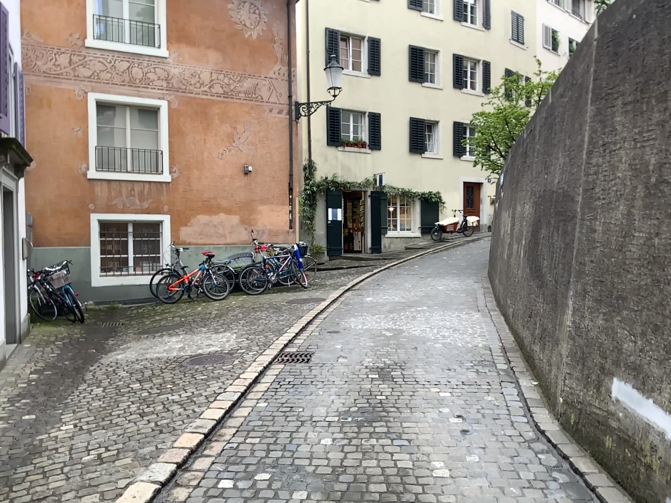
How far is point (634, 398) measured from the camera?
2.87m

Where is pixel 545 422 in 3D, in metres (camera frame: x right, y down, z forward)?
(1.49, 1.18, 3.87)

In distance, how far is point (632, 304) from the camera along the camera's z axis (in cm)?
303

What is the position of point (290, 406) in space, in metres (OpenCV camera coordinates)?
(-0.30, 1.20, 4.32)

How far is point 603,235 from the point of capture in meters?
3.45

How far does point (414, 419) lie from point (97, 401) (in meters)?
2.57

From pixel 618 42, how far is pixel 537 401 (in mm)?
2577

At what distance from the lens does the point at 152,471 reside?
10.4ft

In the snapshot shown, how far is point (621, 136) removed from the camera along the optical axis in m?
3.37

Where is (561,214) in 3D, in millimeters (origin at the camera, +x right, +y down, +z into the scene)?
(1816, -290, 4383)

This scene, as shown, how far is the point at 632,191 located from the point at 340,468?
2299 millimetres

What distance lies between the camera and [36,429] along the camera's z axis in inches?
155

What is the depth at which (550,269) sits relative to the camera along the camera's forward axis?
4508mm

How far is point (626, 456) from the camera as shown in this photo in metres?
2.94

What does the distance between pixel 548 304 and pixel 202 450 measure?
287 centimetres

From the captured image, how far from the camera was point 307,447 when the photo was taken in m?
3.54
